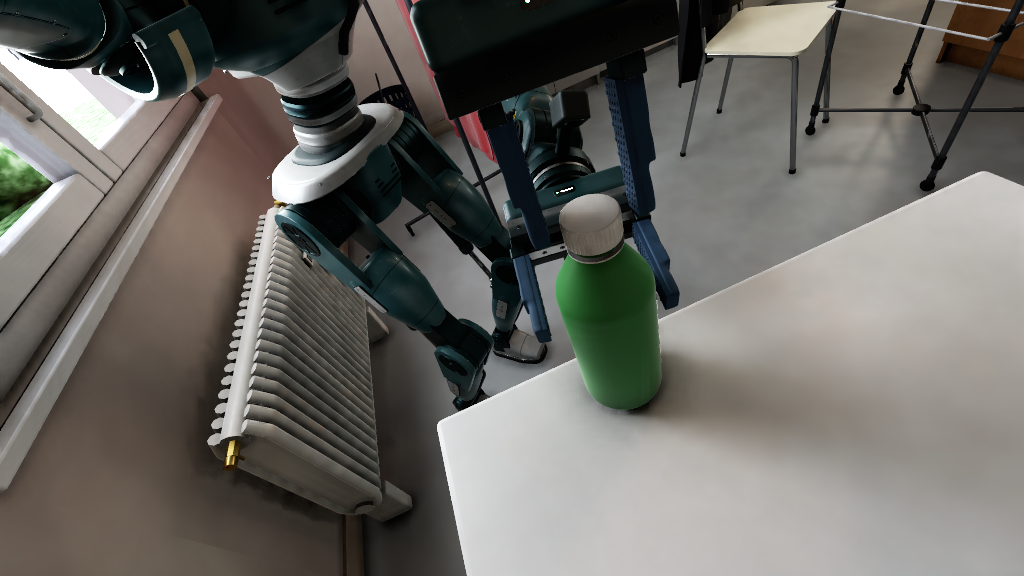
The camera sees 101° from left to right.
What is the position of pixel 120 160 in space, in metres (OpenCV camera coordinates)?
(-0.932, -0.303, 1.002)

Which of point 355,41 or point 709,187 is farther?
point 355,41

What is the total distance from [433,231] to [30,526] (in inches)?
66.51

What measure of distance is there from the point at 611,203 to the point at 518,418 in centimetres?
22.5

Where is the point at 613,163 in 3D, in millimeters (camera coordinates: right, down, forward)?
(493, -605, 2045)

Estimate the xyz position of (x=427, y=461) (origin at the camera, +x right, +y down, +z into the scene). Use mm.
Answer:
(-263, 540, 1310)

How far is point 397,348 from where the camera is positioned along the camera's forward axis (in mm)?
1660

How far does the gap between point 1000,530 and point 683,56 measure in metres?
1.709

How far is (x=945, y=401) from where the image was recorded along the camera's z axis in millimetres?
298

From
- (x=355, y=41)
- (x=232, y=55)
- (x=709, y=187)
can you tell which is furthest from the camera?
(x=355, y=41)

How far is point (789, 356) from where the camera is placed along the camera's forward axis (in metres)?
0.351

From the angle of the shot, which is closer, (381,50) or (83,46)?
(83,46)

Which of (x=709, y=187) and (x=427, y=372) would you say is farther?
(x=709, y=187)

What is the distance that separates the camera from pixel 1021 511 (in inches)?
9.90

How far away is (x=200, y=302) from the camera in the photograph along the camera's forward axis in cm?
102.0

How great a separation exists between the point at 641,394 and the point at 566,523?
114 millimetres

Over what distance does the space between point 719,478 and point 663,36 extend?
29.1 cm

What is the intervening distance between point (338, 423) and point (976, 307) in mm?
1106

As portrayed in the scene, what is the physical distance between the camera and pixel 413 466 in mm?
1313

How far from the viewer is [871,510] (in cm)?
27.2

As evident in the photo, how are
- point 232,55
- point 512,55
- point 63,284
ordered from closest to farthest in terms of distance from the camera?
point 512,55
point 232,55
point 63,284

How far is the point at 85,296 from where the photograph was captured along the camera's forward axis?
29.29 inches

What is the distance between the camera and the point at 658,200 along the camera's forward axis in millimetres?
1780
